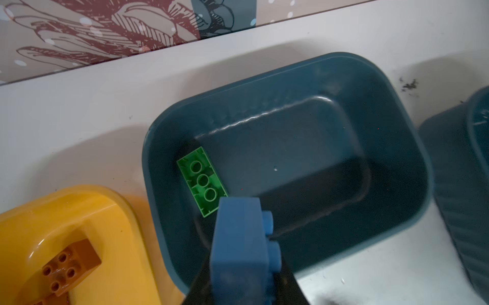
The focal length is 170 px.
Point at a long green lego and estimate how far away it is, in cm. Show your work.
Position in the image: (204, 183)
Endpoints: (189, 188), (217, 174)
Size in pixels = sqrt((217 - 189)**2 + (188 - 174)**2) = 31 px
True size ~ 3.3 cm
Depth = focal length * true size / size in pixels = 170 * 3.3 / 31 = 18.1 cm
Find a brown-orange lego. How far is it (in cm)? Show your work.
Position in the image: (77, 261)
Endpoints: (59, 252), (81, 280)
Size in pixels = sqrt((81 - 59)**2 + (280 - 252)**2) = 36 px
True size ~ 3.4 cm
Depth = focal length * true size / size in pixels = 170 * 3.4 / 36 = 16.1 cm
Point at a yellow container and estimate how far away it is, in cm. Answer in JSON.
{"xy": [82, 212], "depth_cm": 18.5}
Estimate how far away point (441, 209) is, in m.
0.208
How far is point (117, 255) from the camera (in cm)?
18.8
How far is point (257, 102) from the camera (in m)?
0.198
